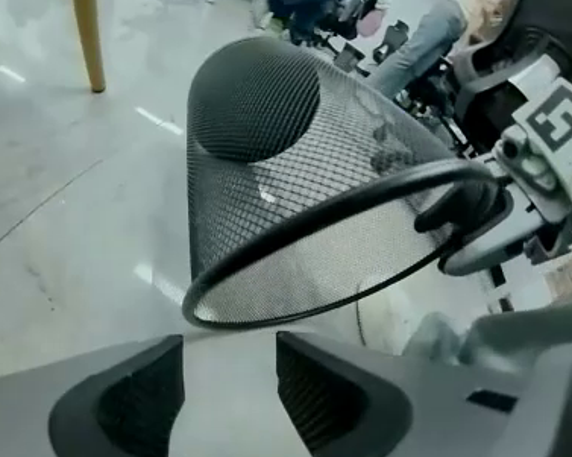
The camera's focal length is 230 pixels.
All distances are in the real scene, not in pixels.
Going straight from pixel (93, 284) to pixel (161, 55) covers 22.3 in.
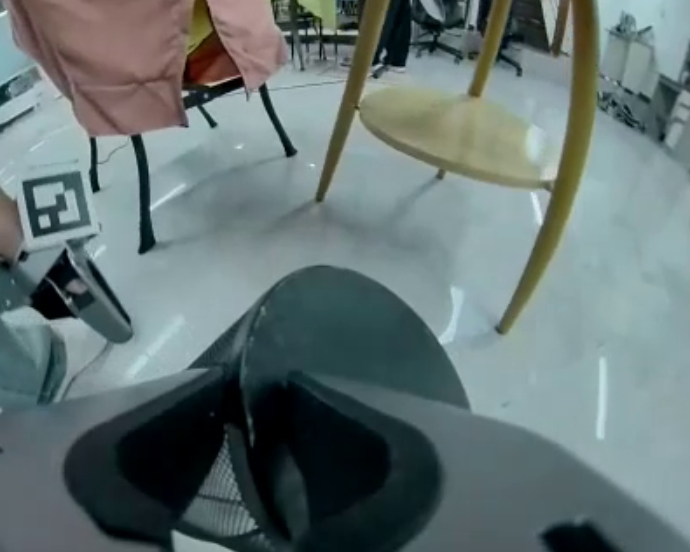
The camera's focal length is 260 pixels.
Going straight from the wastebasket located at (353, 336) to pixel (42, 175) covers 10.8 in.
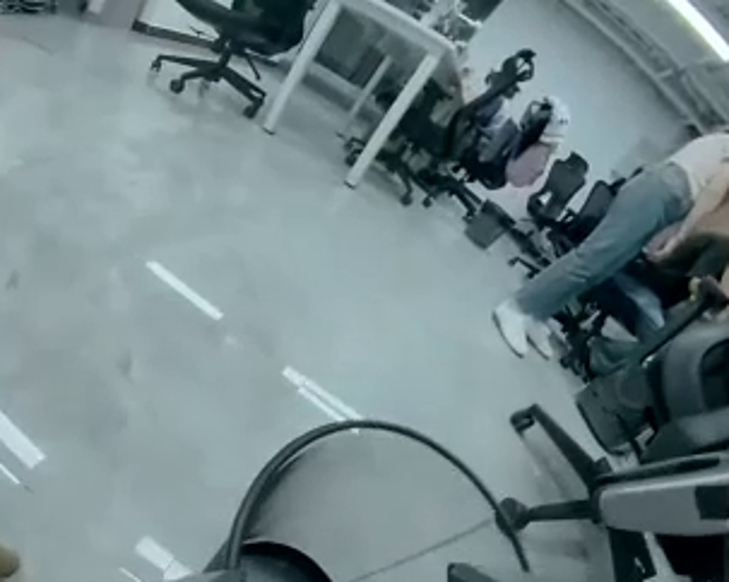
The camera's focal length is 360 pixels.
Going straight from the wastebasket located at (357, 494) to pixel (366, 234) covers 39.5 in.
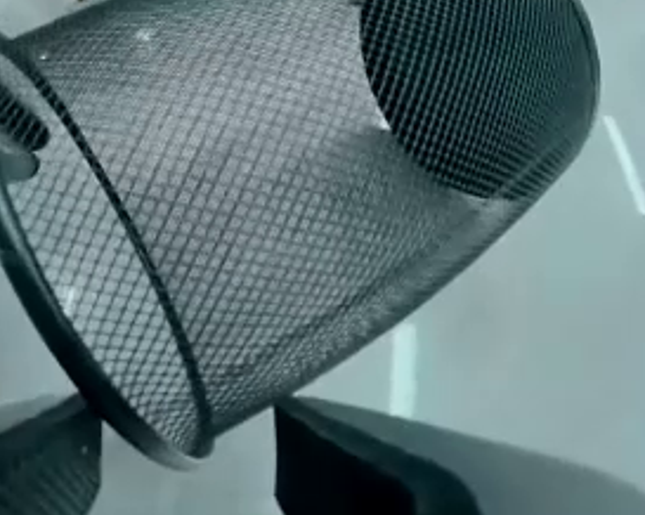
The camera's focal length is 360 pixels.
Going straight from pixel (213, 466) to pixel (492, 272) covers 10.2 in.
